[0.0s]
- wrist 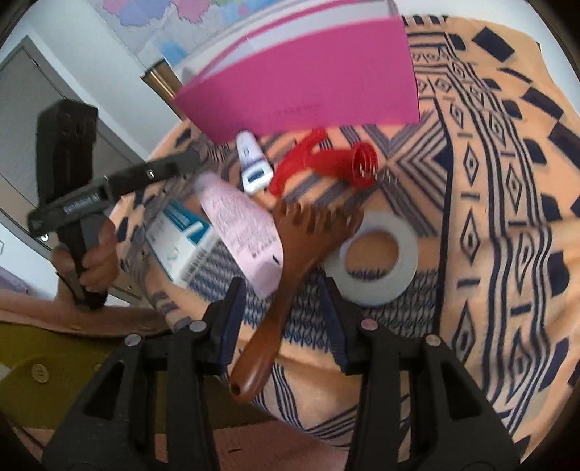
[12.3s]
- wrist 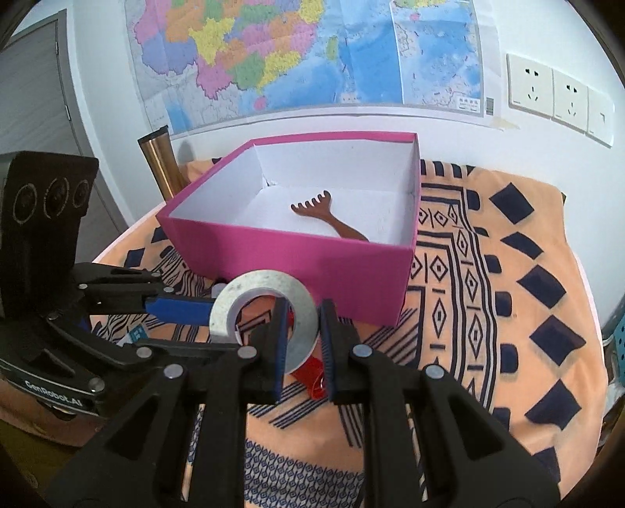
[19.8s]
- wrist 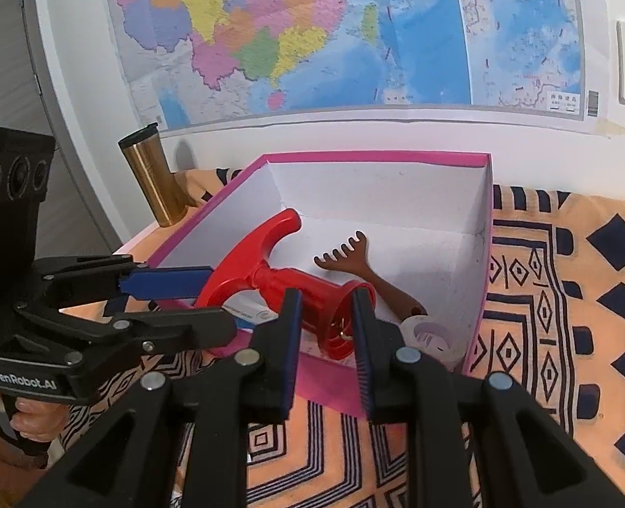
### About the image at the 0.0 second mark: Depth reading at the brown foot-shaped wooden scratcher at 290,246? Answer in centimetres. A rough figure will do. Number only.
14

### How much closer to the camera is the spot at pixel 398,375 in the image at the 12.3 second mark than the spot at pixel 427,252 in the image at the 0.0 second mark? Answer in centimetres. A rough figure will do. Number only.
5

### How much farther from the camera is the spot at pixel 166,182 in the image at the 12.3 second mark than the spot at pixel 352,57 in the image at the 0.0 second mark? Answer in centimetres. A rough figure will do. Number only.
39

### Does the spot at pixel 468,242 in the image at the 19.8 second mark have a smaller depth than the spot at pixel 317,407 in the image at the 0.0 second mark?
No

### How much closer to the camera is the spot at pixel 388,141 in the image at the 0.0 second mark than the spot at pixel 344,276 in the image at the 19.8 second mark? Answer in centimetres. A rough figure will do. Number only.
17

